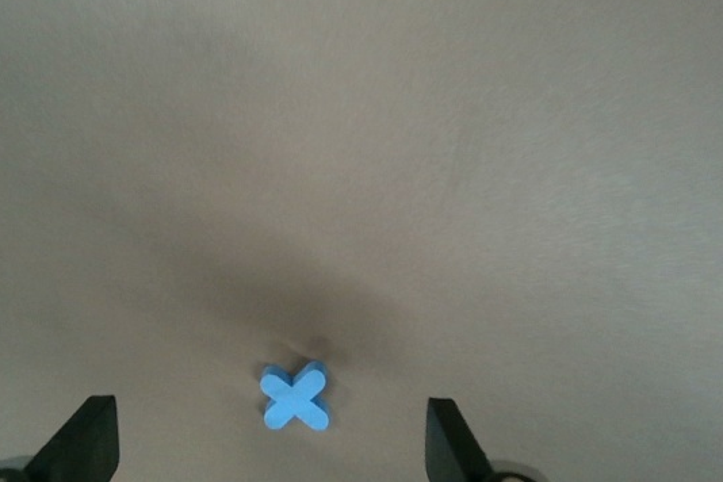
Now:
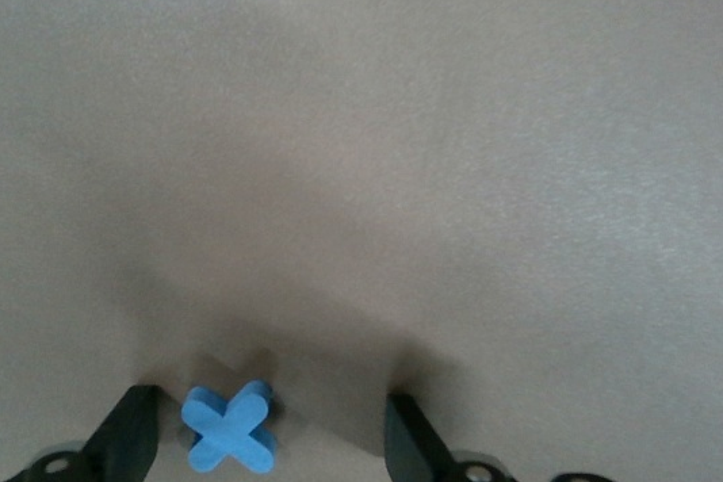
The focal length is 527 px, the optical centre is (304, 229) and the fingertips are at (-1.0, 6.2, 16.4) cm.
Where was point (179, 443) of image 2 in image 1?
[257, 407]
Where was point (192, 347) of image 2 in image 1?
[266, 335]
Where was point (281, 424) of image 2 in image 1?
[335, 393]
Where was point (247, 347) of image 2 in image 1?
[308, 335]
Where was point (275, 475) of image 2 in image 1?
[331, 432]
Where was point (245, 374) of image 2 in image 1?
[308, 355]
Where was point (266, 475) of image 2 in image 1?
[323, 432]
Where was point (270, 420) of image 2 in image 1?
[326, 390]
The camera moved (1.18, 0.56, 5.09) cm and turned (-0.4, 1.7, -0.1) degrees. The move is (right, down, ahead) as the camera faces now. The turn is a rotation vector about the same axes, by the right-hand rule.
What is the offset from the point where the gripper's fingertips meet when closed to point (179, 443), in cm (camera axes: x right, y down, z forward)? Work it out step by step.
Same point in image 1: (257, 407)
Lens distortion: small
Corrected for the turn = (257, 407) rotated by (0.4, -1.7, 0.1) degrees = (241, 403)
Disparity in x = 241 - 179 = 62 px
Pixels from centre = 241 - 304 = -63 px
Depth = (focal length * move right - pixels from centre * move ahead) / disparity = (527 * 1.18 - (-63) * 5.09) / 62 = (621.86 - (-320.67)) / 62 = 942.53 / 62 = 15.2 cm
Right of the camera = (x - centre x) * depth / focal length = (179 - 304) * 15.2 / 527 = -3.6 cm
Down from the camera = (y - centre y) * depth / focal length = (443 - 229) * 15.2 / 527 = 6.2 cm
From the fingertips = (right, down, depth) - fingertips = (-3.6, 6.2, 15.2) - (-1.0, 6.2, 16.4) = (-2.6, 0.0, -1.2) cm
Would closing now pinch that exact spot? maybe
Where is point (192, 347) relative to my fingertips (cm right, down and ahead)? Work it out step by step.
Same point in image 1: (266, 335)
Lens distortion: small
Corrected for the turn = (266, 335) rotated by (0.4, -1.7, 0.1) degrees = (250, 331)
Disparity in x = 250 - 192 = 58 px
Pixels from centre = 250 - 304 = -54 px
Depth = (focal length * move right - pixels from centre * move ahead) / disparity = (527 * 1.18 - (-54) * 5.09) / 58 = (621.86 - (-274.86)) / 58 = 896.72 / 58 = 15.5 cm
Right of the camera = (x - centre x) * depth / focal length = (192 - 304) * 15.5 / 527 = -3.3 cm
Down from the camera = (y - centre y) * depth / focal length = (347 - 229) * 15.5 / 527 = 3.5 cm
From the fingertips = (right, down, depth) - fingertips = (-3.3, 3.5, 15.5) - (-1.0, 6.2, 16.4) = (-2.3, -2.7, -0.9) cm
Would closing now pinch that exact spot? no
